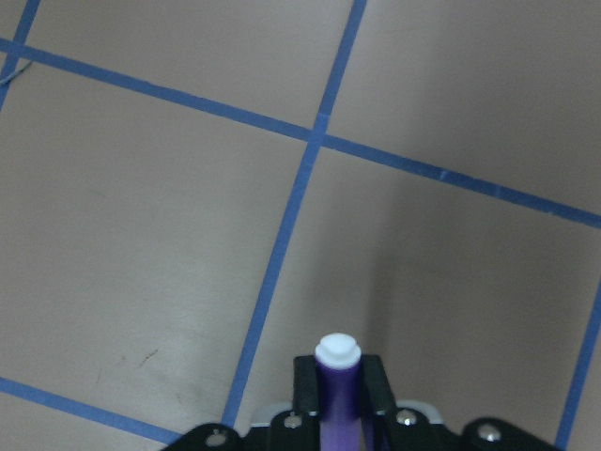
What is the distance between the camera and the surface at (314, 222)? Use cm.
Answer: 34.3
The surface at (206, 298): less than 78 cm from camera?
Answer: Yes.
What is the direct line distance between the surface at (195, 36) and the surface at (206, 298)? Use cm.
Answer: 21.2
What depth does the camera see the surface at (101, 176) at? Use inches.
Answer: 13.6
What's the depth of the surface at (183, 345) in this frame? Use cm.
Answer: 33.5
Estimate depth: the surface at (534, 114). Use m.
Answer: 0.350
